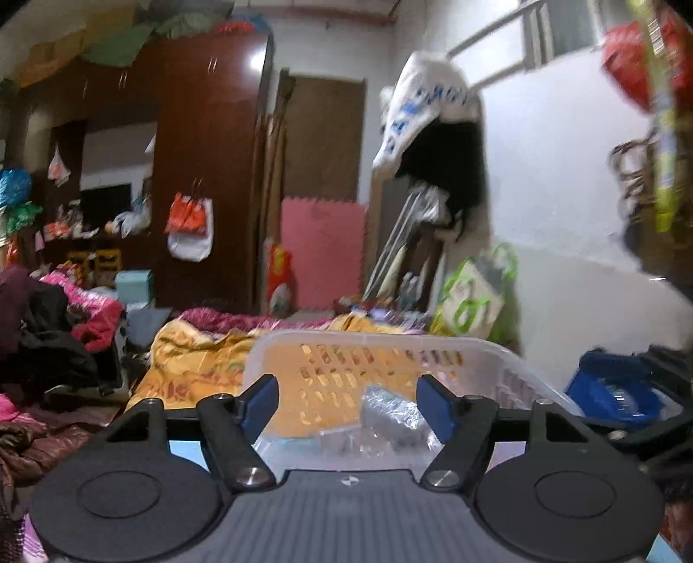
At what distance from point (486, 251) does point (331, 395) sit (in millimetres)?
1086

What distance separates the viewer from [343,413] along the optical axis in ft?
1.15

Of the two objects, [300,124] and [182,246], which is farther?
[300,124]

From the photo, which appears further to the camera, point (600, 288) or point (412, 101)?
point (412, 101)

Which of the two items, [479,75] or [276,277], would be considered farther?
[276,277]

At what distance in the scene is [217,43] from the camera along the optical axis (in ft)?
5.38

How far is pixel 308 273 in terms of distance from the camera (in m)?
2.75

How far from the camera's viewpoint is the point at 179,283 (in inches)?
86.19

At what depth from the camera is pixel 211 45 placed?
64.32 inches

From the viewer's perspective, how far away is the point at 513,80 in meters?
0.91

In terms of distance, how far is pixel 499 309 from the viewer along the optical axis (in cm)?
90.7

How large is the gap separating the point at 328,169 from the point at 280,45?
1.33m

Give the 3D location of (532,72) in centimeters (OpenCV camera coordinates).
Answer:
(67.9, -85.7, 79.5)

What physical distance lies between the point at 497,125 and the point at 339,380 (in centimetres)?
126.1

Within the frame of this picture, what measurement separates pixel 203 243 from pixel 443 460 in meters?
2.34

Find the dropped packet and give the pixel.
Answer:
(390,416)

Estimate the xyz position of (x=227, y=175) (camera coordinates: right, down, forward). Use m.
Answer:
(-0.834, -0.926, 2.028)

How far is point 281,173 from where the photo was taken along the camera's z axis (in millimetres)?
2493
